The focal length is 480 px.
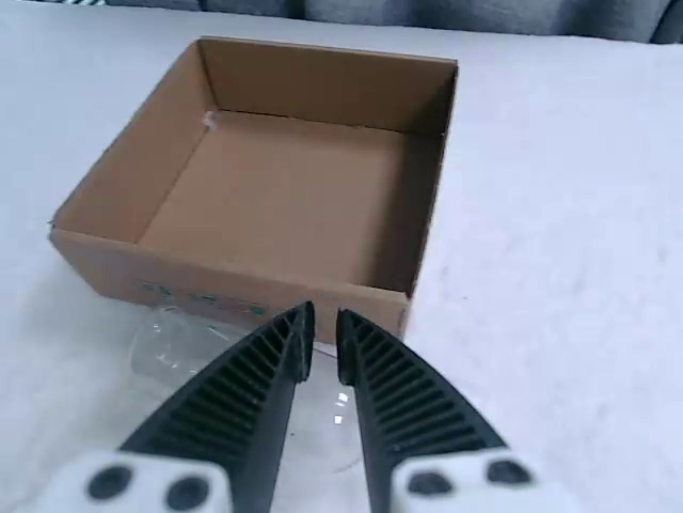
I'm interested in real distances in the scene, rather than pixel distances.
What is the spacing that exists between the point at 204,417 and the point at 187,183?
0.250 m

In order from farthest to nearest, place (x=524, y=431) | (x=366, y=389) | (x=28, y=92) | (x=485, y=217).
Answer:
(x=28, y=92)
(x=485, y=217)
(x=524, y=431)
(x=366, y=389)

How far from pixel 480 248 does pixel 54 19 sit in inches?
18.56

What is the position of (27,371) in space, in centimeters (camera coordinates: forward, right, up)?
(23.1, -15.7, -5.5)

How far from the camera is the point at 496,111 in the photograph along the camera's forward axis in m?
0.365

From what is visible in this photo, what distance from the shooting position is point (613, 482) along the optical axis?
0.647 feet

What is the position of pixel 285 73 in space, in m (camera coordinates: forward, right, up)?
(0.311, -0.044, 0.118)

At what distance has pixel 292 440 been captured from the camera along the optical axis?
20.9 cm

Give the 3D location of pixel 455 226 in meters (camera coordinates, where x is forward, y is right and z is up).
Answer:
(0.286, 0.060, 0.018)

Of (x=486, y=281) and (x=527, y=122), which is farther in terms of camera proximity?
(x=527, y=122)

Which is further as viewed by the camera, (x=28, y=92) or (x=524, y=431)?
(x=28, y=92)

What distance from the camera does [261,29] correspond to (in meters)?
0.445

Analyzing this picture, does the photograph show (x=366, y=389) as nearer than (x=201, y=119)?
Yes

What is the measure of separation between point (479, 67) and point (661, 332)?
25.3cm

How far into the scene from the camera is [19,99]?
390mm

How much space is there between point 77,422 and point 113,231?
99 mm

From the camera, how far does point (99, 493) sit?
0.229ft

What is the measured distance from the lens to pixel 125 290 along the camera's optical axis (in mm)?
245

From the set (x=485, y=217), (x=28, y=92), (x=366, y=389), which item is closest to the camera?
(x=366, y=389)

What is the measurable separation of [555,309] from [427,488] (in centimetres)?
20.0

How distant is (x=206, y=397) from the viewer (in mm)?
96

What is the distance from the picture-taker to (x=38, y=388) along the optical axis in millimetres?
225

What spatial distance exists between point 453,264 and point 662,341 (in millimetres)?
108
